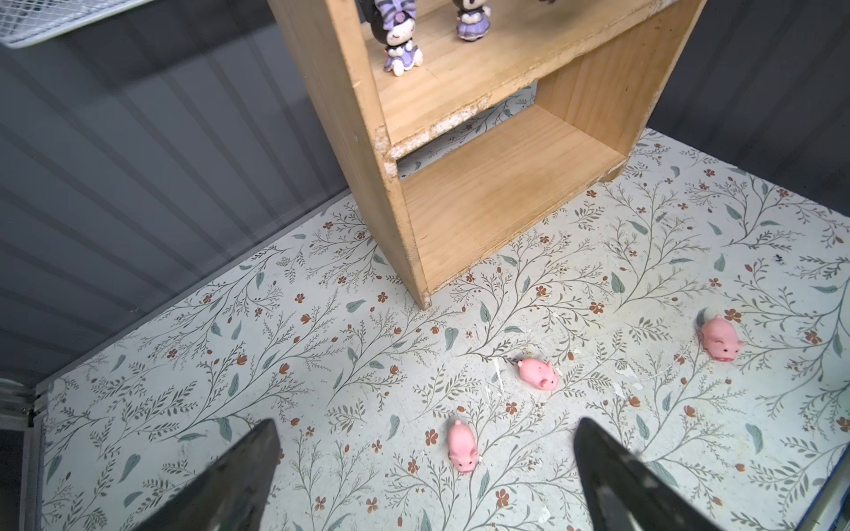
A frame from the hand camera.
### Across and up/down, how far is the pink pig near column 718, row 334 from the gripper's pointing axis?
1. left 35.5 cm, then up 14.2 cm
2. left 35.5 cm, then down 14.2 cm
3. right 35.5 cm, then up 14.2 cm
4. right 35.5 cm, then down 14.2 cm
4. right 35.5 cm, then down 14.2 cm

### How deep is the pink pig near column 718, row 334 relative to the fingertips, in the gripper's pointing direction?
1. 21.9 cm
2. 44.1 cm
1. 21.9 cm

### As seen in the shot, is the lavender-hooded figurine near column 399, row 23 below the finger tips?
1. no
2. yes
1. no

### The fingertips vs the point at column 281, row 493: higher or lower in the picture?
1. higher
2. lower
1. higher

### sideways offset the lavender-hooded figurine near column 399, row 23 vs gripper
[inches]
left 0.7 in

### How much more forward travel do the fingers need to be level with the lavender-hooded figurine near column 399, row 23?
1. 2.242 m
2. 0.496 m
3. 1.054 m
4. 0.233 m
4. 0.233 m

